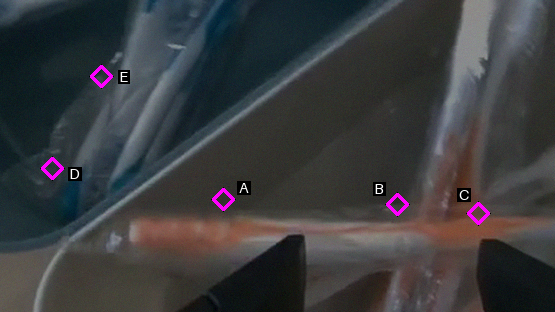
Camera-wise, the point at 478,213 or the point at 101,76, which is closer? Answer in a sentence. In this photo, of the point at 478,213 and the point at 101,76, the one closer to the camera is the point at 478,213.
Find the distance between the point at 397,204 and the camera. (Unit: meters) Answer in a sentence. From where the picture was taken, the point at 397,204 is about 0.199 meters away.
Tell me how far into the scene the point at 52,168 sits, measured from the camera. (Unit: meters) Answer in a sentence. The point at 52,168 is at a depth of 0.179 meters.
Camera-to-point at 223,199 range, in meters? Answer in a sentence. The distance from the camera to the point at 223,199 comes out to 0.164 meters.
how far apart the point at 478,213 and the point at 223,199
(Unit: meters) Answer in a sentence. distance from the point at 478,213 to the point at 223,199 is roughly 0.088 meters
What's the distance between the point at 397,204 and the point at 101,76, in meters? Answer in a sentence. The 3D distance between the point at 397,204 and the point at 101,76 comes to 0.131 meters.
